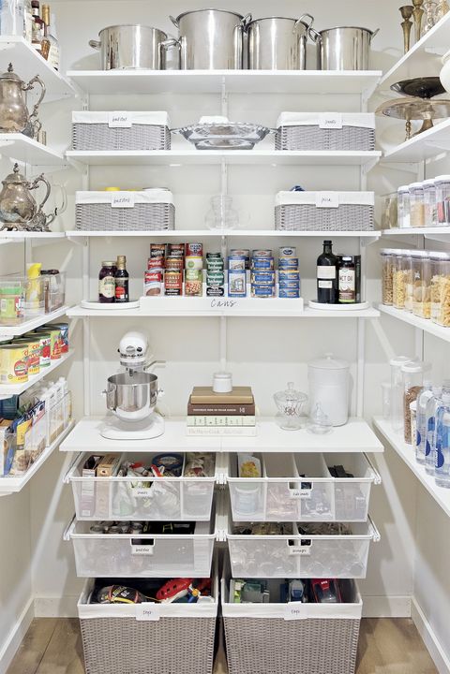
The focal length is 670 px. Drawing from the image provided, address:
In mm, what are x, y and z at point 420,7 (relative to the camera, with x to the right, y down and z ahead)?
(725, -1225, 2490)

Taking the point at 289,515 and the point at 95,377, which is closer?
the point at 289,515

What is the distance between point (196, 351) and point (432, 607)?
1378mm

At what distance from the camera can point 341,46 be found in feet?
8.20

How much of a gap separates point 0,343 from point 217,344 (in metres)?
0.90

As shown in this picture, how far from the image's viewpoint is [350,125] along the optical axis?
2498mm

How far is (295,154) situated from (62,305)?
3.58ft

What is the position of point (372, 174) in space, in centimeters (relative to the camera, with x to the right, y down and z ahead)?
(61, -67, 275)

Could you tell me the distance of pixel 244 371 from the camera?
2830mm

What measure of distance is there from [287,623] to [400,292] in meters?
1.26

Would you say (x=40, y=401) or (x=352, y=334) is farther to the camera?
(x=352, y=334)

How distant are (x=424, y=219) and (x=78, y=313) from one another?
130 cm

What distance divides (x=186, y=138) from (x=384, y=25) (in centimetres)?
95

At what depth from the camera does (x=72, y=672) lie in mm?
2504

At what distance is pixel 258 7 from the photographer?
2713 mm

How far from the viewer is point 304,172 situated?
108 inches

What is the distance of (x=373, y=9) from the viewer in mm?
2699

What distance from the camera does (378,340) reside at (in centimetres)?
283

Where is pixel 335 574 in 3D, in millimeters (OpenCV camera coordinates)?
(397, 857, 2422)

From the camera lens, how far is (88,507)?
7.98ft

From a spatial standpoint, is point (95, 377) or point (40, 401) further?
point (95, 377)
